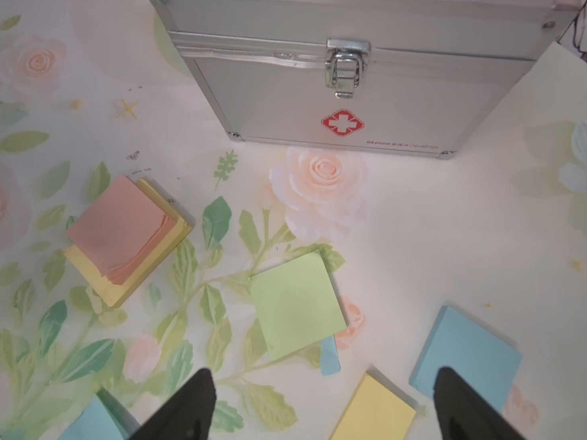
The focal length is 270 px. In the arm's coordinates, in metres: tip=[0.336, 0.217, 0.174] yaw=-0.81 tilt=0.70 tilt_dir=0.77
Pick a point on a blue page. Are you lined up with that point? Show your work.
Blue page: at (463, 347)
Going straight down, the gripper lands at: (327, 323)
Gap right in the image ≈ 0.128 m
Gap up in the image ≈ -0.019 m
Image right, in the arm's axes = (cos(yaw), sin(yaw)) = (cos(-0.81), sin(-0.81)) = (0.689, -0.724)
Image up, in the arm's axes = (-sin(yaw), cos(yaw)) = (0.724, 0.689)
Move = gap right * image right + gap up * image up = 0.128 * (0.689, -0.724) + (-0.019) * (0.724, 0.689) = (0.074, -0.106) m
Target = tip + move = (0.336, 0.217) + (0.074, -0.106) = (0.410, 0.111) m
Distance to move = sqrt(0.074^2 + (-0.106)^2) = 0.129 m
Lined up (within 0.02 m)? 0.129 >= 0.02, so no
